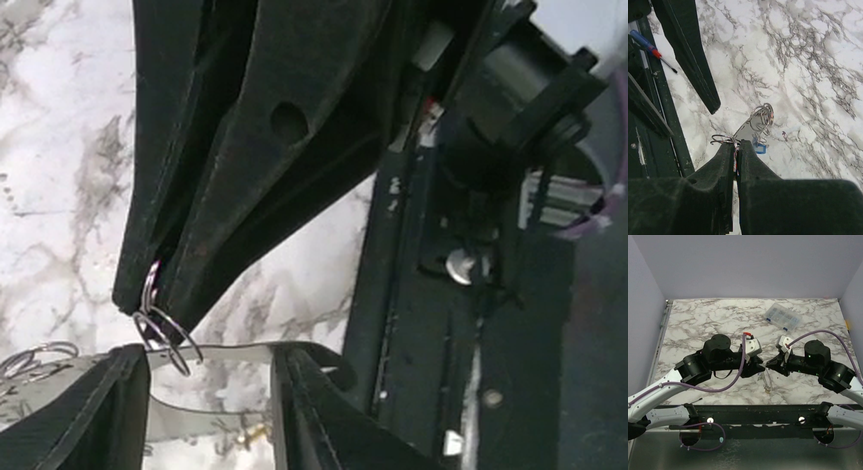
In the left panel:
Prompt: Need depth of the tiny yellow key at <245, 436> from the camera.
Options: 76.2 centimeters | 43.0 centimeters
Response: 43.0 centimeters

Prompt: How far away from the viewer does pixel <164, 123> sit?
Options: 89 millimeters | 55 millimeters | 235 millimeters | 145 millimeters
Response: 145 millimeters

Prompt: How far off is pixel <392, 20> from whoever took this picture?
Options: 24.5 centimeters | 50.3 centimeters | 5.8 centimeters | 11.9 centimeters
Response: 11.9 centimeters

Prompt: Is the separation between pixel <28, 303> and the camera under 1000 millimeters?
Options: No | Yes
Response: Yes

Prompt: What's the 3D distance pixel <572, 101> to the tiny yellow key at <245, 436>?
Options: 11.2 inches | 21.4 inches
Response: 11.2 inches

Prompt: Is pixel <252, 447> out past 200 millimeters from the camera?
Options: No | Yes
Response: Yes

